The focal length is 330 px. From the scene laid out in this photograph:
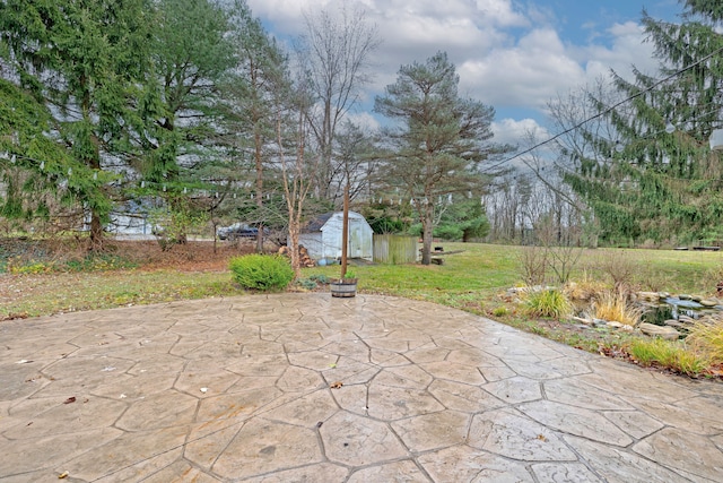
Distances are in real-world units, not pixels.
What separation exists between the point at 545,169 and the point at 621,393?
18285 millimetres

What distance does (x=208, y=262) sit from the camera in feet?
40.1

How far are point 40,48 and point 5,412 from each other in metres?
11.8

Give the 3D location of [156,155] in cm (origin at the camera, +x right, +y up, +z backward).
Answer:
(-689, 288, -1119)

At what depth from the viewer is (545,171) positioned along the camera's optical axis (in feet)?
60.0

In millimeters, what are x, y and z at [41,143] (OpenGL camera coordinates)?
(-8543, 2622, -8883)

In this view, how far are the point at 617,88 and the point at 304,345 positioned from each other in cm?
1283

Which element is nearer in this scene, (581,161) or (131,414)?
(131,414)

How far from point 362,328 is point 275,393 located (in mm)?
1967

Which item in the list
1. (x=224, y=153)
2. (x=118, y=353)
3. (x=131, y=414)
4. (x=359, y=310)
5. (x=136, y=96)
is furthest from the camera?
(x=224, y=153)

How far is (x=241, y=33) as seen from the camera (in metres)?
12.6

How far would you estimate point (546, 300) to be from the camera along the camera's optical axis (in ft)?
17.9

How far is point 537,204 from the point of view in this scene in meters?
23.2

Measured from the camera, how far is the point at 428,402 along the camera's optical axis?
241 cm

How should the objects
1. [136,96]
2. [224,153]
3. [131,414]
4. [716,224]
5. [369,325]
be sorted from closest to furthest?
[131,414] → [369,325] → [716,224] → [136,96] → [224,153]

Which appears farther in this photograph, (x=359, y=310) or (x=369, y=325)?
(x=359, y=310)

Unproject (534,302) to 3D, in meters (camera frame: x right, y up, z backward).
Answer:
(2.87, -1.01, -5.51)

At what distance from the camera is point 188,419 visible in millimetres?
2176

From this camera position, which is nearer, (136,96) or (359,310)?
(359,310)

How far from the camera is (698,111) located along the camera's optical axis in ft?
30.3

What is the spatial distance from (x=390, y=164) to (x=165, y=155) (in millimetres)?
7882

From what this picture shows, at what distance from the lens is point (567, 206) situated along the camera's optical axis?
17.4m

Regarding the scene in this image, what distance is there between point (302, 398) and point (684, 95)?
42.7 feet
